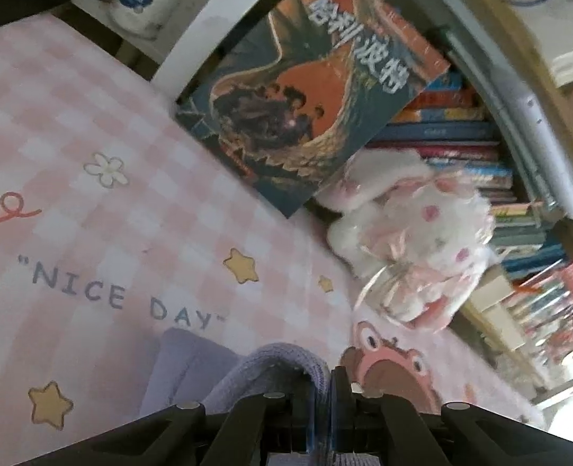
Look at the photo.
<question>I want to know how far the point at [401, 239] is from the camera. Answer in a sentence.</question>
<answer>That's 0.414 m.</answer>
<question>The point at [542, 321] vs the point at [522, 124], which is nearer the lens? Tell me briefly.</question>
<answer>The point at [522, 124].</answer>
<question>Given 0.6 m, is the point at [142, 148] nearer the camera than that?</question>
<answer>Yes.</answer>
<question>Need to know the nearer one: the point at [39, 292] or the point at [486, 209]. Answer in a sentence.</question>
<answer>That's the point at [39, 292].</answer>
